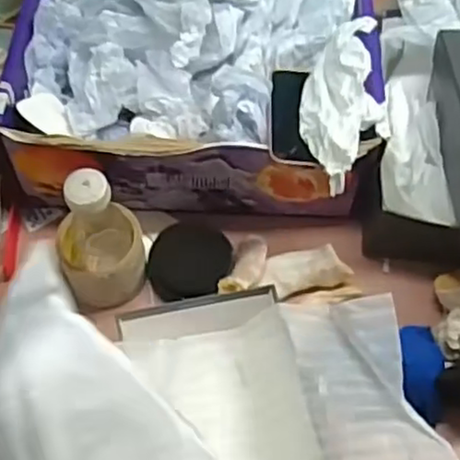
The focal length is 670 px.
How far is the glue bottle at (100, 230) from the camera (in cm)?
67.0
